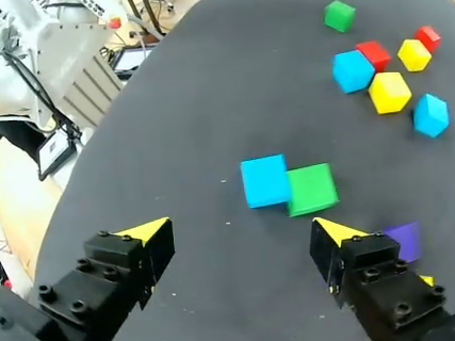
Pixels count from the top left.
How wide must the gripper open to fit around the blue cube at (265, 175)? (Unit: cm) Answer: 3.0
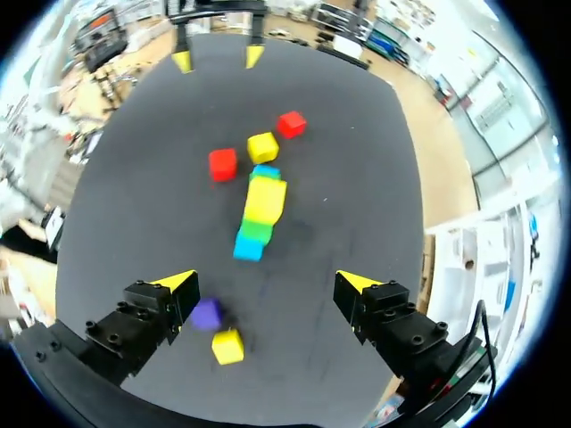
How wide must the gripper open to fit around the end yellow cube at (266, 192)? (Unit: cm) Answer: 3.2
